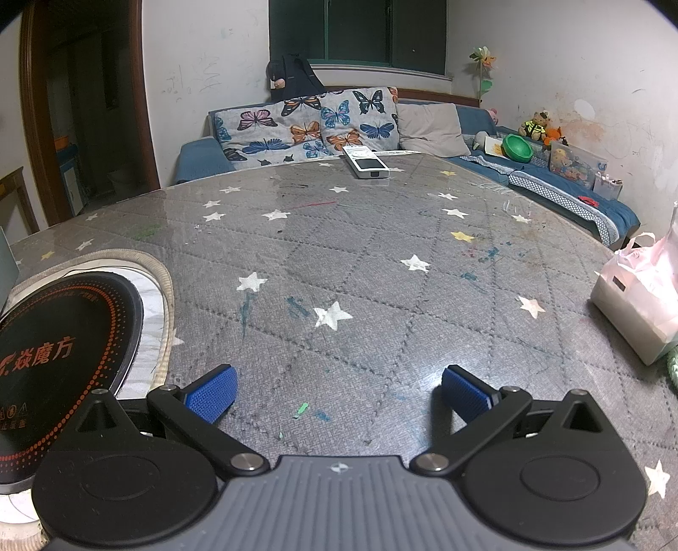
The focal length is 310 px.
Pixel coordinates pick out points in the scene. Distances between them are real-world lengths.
pixel x=505, y=358 to pixel x=269, y=239 straight line: 21.2 cm
pixel x=467, y=96 to pixel x=94, y=116 straight line: 427.6 cm
pixel x=182, y=169 to pixel x=185, y=307 straight line: 108.5 cm
